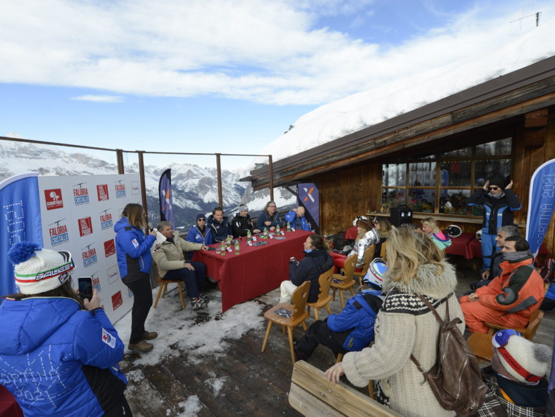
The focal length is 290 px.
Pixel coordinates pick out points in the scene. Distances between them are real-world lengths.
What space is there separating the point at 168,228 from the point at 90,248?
103cm

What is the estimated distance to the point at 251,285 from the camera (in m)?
4.81

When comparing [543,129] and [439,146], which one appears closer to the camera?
[543,129]

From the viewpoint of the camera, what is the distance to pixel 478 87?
4846 millimetres

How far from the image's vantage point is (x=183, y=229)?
6.18 m

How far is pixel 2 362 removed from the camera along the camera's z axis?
1.48 m

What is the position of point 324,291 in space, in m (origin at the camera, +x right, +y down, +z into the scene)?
(0.60, 1.05, 3.72)

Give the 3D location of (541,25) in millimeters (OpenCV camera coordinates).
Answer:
(5039, -3483, 5364)

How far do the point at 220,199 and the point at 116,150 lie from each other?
2.68 m

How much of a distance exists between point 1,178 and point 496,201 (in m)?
6.64

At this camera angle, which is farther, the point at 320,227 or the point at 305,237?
the point at 320,227

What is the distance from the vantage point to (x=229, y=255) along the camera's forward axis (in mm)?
4512

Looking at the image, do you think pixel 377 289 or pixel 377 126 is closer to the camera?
pixel 377 289

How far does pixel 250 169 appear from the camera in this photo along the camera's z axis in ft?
30.5

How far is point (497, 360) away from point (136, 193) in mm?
5016

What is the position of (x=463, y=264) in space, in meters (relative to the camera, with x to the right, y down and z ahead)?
(3.96, 1.18, 6.06)

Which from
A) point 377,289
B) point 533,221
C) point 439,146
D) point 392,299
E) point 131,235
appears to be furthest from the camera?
point 439,146

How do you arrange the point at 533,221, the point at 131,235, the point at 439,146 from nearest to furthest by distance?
the point at 131,235 < the point at 533,221 < the point at 439,146

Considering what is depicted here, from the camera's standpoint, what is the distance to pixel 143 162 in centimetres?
523

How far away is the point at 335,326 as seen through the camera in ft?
8.30

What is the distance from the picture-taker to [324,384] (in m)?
1.73

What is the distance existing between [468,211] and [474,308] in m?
4.06

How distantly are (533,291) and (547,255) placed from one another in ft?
11.2
